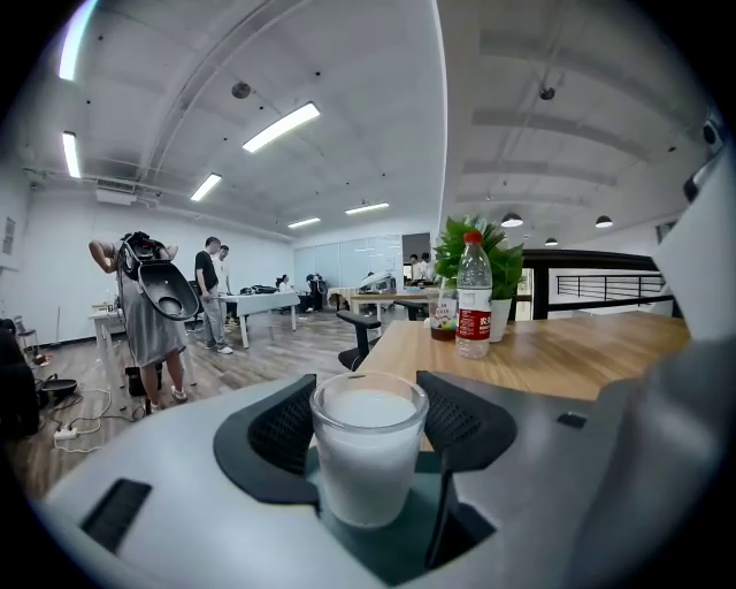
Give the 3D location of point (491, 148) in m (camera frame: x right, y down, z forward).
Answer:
(2.669, -3.074, 2.601)

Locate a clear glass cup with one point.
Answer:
(368, 454)

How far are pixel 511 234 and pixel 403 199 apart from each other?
4206 mm

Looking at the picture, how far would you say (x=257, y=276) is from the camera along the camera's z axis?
16.478ft

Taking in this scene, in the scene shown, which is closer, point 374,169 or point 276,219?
point 374,169

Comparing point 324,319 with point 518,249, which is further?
point 324,319

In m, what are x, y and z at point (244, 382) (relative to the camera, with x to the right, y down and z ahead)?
(-1.219, 0.900, 1.415)

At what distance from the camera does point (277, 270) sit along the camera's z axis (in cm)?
578.0

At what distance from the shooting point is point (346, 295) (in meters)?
5.16

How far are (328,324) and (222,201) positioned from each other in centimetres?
447.7

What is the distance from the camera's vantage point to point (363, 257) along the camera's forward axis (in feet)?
18.58

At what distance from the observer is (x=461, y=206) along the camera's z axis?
16.297 ft

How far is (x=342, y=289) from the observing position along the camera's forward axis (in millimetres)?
5238

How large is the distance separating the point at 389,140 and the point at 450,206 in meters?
1.84

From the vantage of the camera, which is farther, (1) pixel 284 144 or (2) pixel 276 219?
(2) pixel 276 219

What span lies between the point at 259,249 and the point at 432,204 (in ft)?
18.87

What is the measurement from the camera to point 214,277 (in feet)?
6.70

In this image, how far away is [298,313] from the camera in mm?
5307
